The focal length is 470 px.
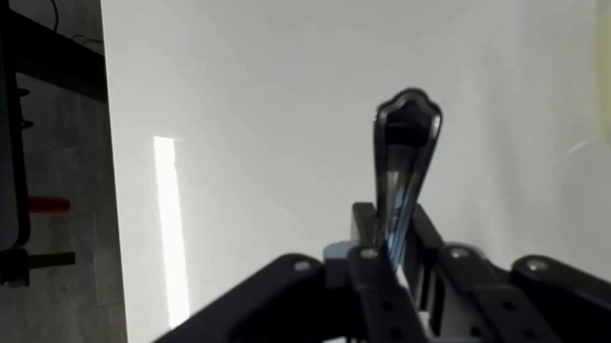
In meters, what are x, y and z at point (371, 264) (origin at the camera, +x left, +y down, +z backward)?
(-0.017, 0.024, -0.122)

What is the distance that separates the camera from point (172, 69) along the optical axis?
1.023 ft

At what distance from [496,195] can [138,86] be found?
237 mm

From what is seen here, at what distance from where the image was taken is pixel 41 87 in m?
1.375

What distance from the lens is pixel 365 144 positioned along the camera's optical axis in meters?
0.278

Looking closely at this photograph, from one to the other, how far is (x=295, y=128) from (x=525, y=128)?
0.428ft

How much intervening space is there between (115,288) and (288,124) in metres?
1.131

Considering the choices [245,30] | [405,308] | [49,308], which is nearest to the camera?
[405,308]

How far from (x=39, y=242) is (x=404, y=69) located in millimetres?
1348

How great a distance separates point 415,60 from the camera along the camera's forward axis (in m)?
0.275

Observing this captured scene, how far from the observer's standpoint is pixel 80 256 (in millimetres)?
1278

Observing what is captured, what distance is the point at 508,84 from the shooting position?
26.2 cm

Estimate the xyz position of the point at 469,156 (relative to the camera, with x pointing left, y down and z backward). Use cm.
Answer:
(-9.2, -0.8, -26.3)

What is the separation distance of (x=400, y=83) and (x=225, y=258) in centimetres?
15.1

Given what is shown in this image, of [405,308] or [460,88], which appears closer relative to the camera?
[405,308]

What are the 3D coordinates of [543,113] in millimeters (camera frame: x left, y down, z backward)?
(-129, -31, -256)

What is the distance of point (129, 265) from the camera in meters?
0.307

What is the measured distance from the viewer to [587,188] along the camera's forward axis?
0.813ft

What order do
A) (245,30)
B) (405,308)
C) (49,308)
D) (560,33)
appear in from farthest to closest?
(49,308) → (245,30) → (560,33) → (405,308)

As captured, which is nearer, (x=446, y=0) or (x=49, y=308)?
(x=446, y=0)

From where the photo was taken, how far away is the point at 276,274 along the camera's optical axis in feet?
0.380

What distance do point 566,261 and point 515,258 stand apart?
2.5 cm

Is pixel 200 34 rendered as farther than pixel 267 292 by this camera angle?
Yes
